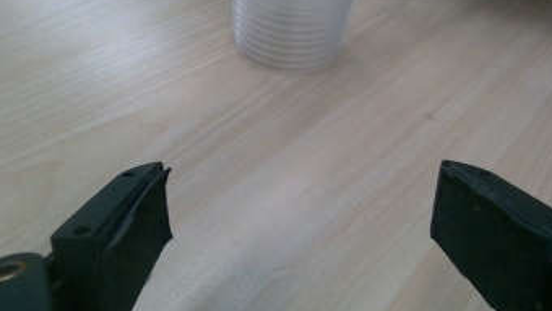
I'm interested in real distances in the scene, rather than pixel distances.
[request] What's the distance between the point at [328, 109] and the point at [215, 167]?
[reply] Approx. 7.4cm
[request] What's the distance between the point at [442, 138] and the point at [385, 47]?
[reply] Approx. 8.1cm
[request] What's the distance between the point at [275, 235] and the point at [127, 34]?
[reply] Approx. 16.4cm
[request] What's the camera's distance to the point at [385, 47]?
[reply] Approx. 24.2cm
[request] Seen from the camera, which is farther off, the point at [127, 34] or the point at [215, 167]?
[reply] The point at [127, 34]
[request] Along the viewing direction, how far away is the point at [442, 138]?
[reply] Approx. 19.7cm
